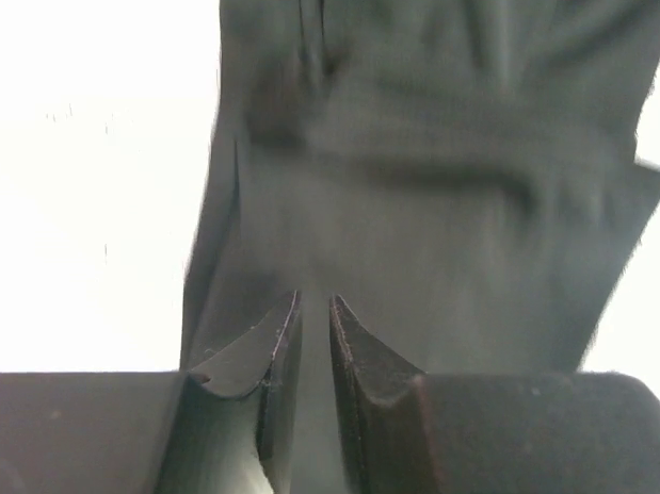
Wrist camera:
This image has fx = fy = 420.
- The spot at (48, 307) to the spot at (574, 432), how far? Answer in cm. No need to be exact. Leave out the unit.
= 18
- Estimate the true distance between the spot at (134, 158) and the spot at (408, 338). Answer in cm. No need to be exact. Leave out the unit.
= 14
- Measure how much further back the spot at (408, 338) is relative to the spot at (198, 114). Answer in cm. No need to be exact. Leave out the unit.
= 4
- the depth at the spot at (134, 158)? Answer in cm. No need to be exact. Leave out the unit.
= 16
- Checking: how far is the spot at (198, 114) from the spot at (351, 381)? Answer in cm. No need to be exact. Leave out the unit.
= 13
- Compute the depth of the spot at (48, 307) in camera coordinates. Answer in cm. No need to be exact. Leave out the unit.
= 16
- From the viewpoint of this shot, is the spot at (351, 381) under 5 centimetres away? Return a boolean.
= False
